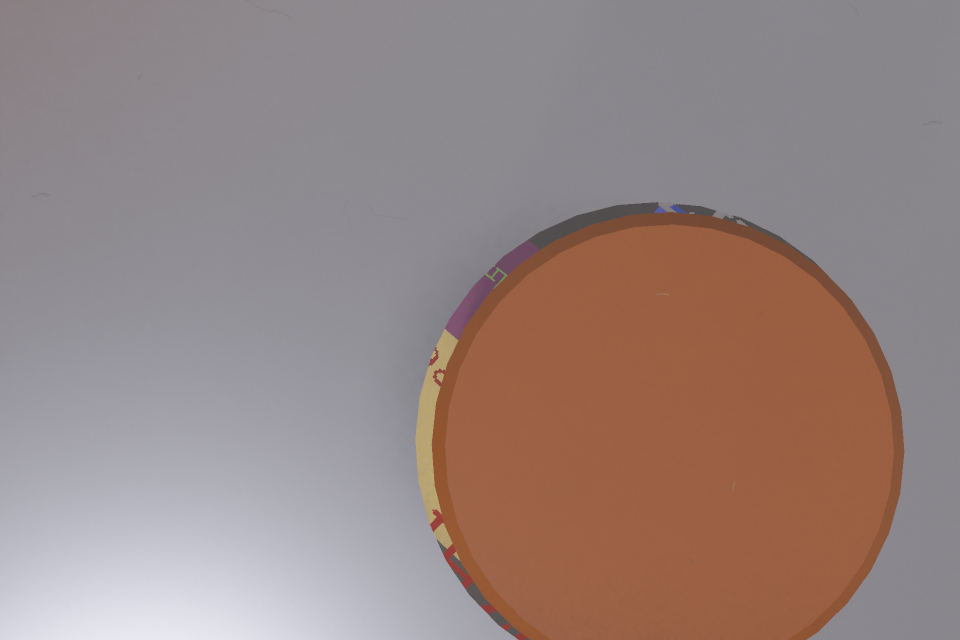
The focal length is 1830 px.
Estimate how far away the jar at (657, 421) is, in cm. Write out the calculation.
True span ≈ 7.4 cm
Edges: (417, 421), (901, 421)
Span in pixels = 901 - 417 = 484 px
Distance from the camera = focal length × true span / span in pixels = 1830 × 7.4 / 484 = 28.0 cm
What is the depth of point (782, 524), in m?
0.268
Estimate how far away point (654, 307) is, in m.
0.269
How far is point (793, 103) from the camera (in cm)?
39.9
